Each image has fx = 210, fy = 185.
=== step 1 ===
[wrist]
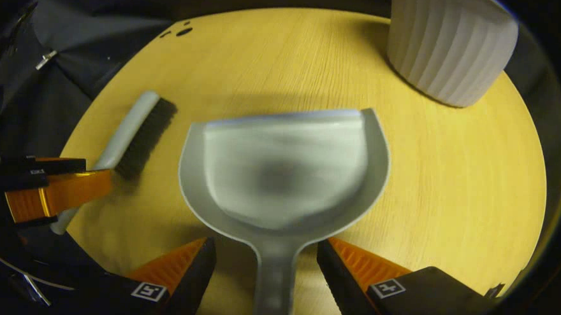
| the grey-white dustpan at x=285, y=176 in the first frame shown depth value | 19.0cm |
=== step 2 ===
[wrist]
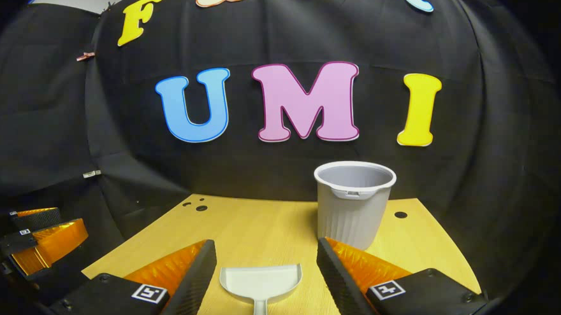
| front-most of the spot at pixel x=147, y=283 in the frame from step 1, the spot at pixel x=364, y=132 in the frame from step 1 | The spot at pixel x=147, y=283 in the frame from step 1 |
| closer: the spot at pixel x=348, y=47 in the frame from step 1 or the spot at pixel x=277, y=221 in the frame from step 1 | The spot at pixel x=277, y=221 in the frame from step 1 |
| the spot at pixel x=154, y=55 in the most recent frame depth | 57.9cm |
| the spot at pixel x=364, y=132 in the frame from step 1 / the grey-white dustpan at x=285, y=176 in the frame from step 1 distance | 9.1cm |
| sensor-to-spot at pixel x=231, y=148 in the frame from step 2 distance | 69.6cm |
